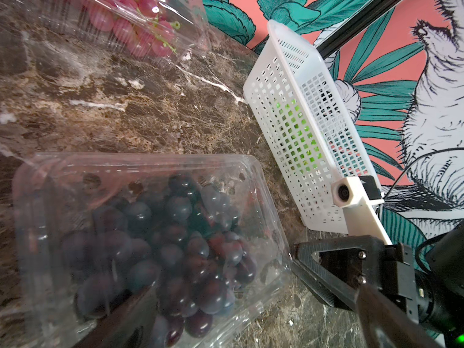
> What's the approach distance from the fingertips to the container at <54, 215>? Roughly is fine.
54mm from the fingertips.
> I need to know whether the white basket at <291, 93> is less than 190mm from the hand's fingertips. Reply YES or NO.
NO
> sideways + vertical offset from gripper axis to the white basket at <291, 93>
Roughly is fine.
Move 53mm right and 55mm up.
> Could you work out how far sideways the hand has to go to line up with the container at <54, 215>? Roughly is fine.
Roughly 138mm left for the container at <54, 215>.
